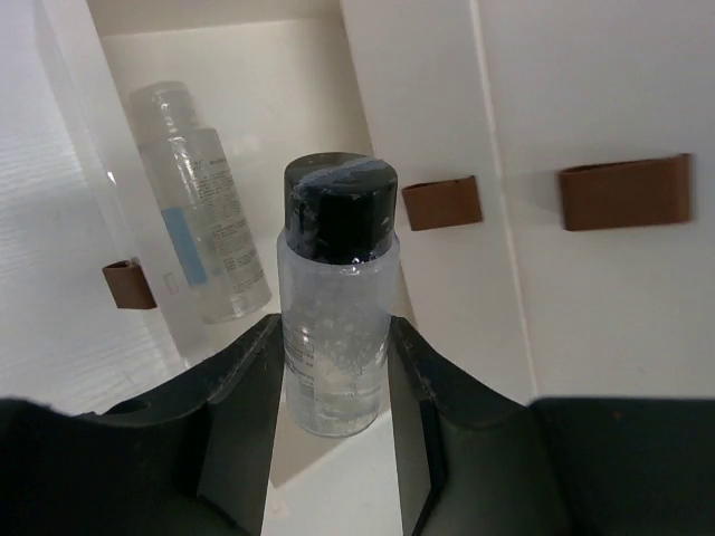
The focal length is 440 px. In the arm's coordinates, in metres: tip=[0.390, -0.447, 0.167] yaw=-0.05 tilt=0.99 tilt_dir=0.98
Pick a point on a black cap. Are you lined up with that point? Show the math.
Black cap: pixel (340, 212)
Spot straight below the gripper: (229, 296)
Gap right in the image ≈ -0.025 m, ignoring height (the point only appears right of the landing spot because of the viewpoint)
Gap up in the image ≈ 0.035 m
Image right, in the arm's axes = (cos(yaw), sin(yaw)) = (cos(-0.05), sin(-0.05)) = (0.999, -0.050)
Image up, in the arm's axes = (-sin(yaw), cos(yaw)) = (0.050, 0.999)
Move = gap right × image right + gap up × image up = -0.025 × (0.999, -0.050) + 0.035 × (0.050, 0.999) = (-0.023, 0.036) m
New position = tip + move = (0.390, -0.447) + (-0.023, 0.036) = (0.367, -0.411) m
Length of the move = √((-0.023)² + 0.036²) = 0.043 m
Lined up (within 0.02 m)? 0.043 ≥ 0.02, so no
